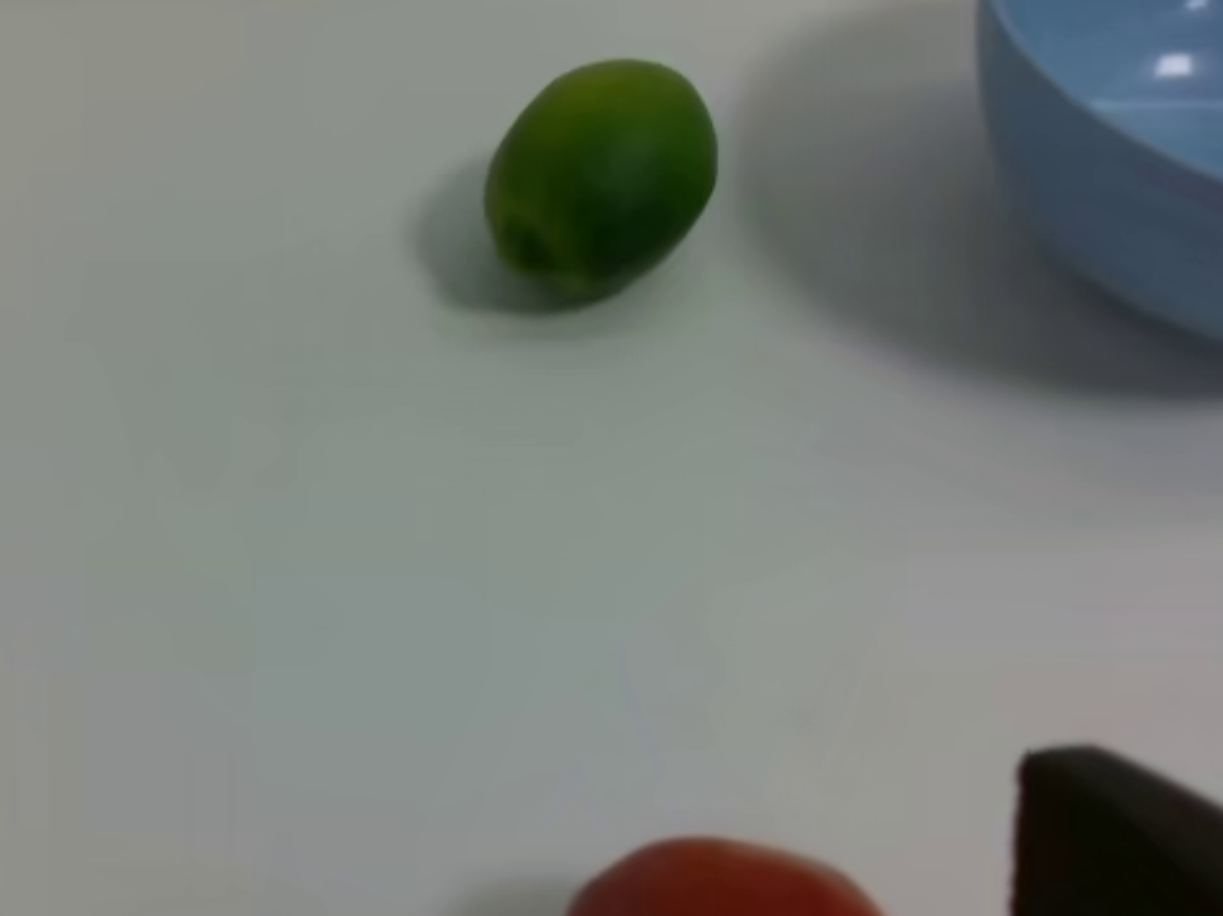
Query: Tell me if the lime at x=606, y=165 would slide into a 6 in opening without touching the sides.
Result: yes
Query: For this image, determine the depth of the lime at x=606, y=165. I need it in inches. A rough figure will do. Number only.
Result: 17
